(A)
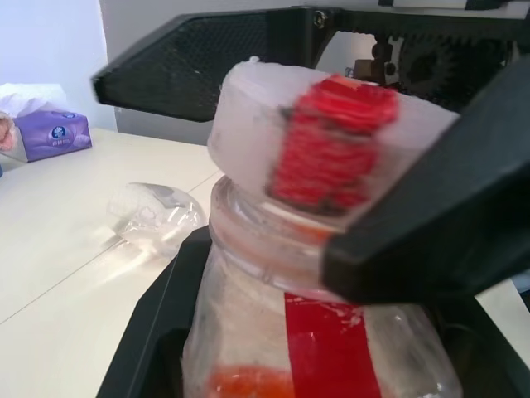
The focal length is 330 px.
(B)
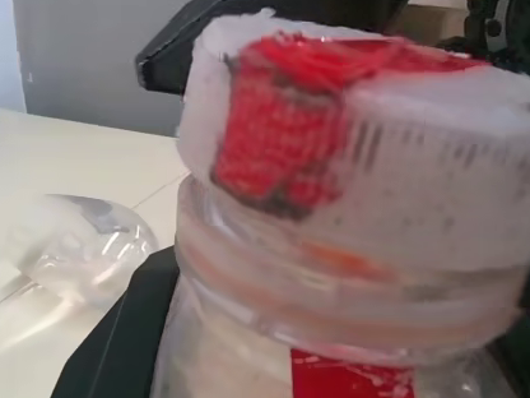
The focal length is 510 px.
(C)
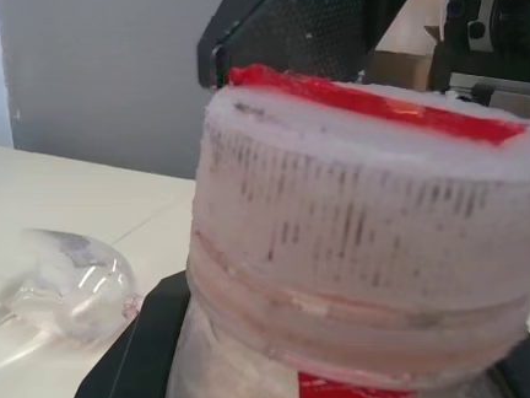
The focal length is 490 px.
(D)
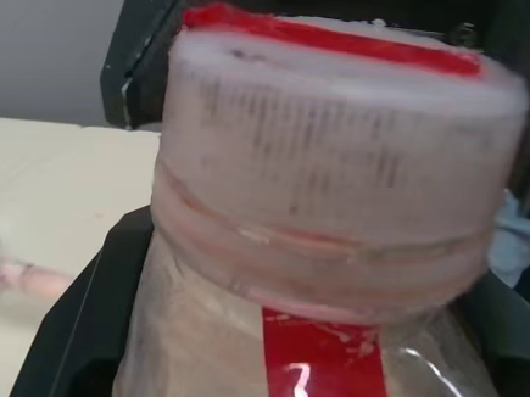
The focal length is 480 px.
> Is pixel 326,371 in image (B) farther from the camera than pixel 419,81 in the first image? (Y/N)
N
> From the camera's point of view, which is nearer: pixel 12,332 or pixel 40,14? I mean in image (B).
pixel 12,332
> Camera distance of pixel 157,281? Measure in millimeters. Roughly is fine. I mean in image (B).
about 73 millimeters
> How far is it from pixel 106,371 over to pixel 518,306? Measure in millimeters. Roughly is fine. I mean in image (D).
about 57 millimeters
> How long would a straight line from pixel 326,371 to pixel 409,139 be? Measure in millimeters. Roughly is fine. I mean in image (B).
about 29 millimeters
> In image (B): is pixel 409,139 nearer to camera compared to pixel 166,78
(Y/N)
Y
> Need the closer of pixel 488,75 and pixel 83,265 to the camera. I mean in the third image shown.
pixel 488,75
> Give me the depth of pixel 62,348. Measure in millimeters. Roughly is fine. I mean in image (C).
about 302 millimeters
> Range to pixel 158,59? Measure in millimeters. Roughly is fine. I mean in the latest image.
about 63 millimeters
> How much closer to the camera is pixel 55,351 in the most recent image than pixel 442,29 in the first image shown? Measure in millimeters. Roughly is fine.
29 millimeters
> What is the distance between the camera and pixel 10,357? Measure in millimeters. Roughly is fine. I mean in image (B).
about 273 millimeters
